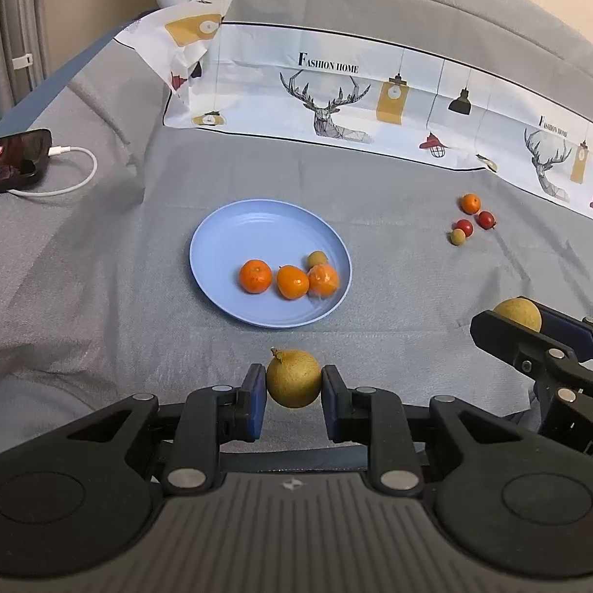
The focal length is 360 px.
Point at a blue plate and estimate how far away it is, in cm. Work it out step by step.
Pixel: (280, 233)
Endpoints: (191, 242), (349, 285)
Span in the image = √((349 - 191)² + (285 - 242)²) = 164 px
Real span ≈ 19.6 cm
Depth = focal length × real span / span in the image = 360 × 19.6 / 164 = 43.0 cm
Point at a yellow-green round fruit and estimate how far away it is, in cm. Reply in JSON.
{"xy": [318, 257], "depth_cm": 44.6}
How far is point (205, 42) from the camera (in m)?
0.569
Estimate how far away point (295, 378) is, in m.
0.134
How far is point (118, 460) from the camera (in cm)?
6.1
